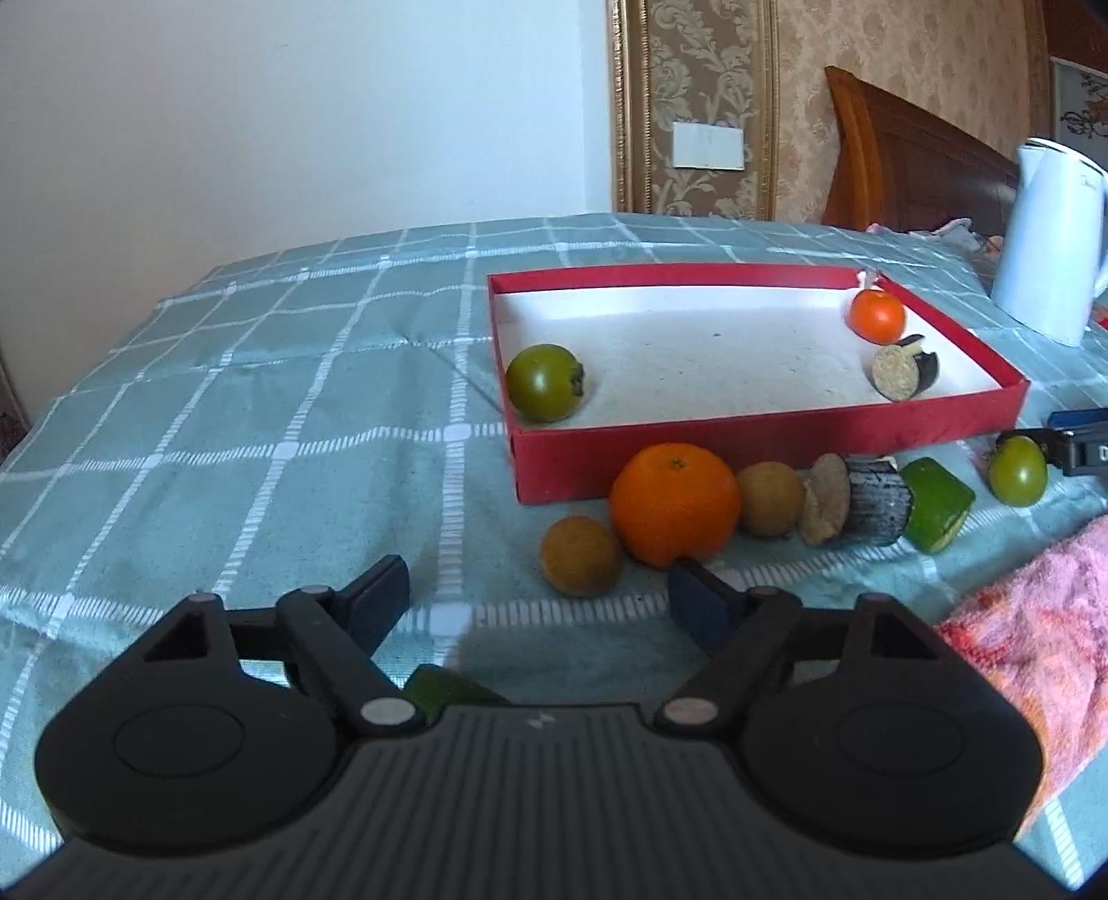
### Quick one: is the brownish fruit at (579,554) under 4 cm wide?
Yes

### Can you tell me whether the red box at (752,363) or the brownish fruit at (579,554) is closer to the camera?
The brownish fruit is nearer.

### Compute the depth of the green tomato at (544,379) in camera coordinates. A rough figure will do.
About 22 cm from the camera.

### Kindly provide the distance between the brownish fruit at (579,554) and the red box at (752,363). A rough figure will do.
approx 19 cm

